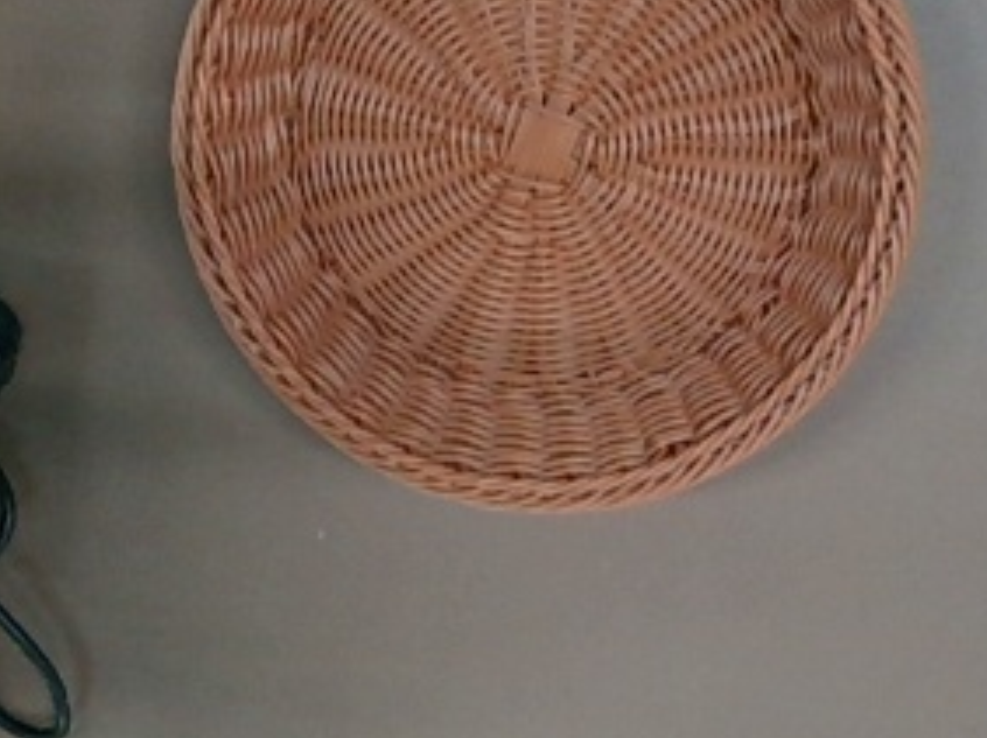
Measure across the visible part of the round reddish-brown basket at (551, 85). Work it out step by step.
Actual size ≈ 29.0 cm
Edges: (173, 134), (922, 134)
Size in the image = 922 - 173 = 749 px
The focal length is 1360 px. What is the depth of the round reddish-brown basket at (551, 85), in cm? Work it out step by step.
Depth = focal length × actual size / size in the image = 1360 × 29.0 / 749 = 52.7 cm
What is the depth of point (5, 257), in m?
0.617
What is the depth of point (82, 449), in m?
0.638
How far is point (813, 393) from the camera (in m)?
0.538
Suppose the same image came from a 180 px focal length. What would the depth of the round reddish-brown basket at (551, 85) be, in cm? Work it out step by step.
Depth = focal length × actual size / size in the image = 180 × 29.0 / 749 = 7.0 cm
